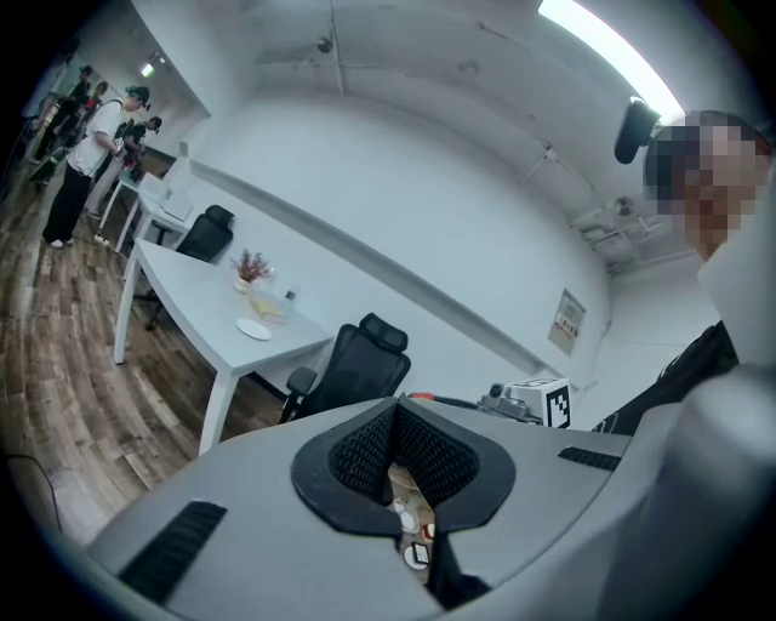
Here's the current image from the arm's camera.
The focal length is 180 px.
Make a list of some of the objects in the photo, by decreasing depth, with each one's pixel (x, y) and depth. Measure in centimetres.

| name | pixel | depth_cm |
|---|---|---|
| black mesh office chair | [367, 360] | 112.7 |
| yellow cloth | [266, 309] | 84.4 |
| white plate | [254, 329] | 64.5 |

